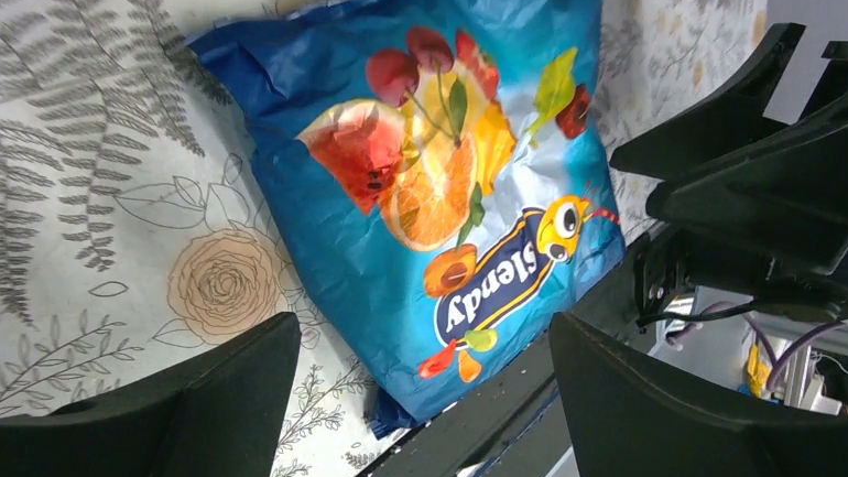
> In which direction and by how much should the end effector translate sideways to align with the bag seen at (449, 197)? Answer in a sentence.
To be in line with the bag seen at (449, 197), the fingertips should slide 0.9 cm to the right.
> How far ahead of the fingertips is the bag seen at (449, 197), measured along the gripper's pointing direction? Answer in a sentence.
In the gripper's forward direction, the gap from the tips to the bag seen at (449, 197) measures 5.2 cm.
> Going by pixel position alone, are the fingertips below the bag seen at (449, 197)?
Yes.
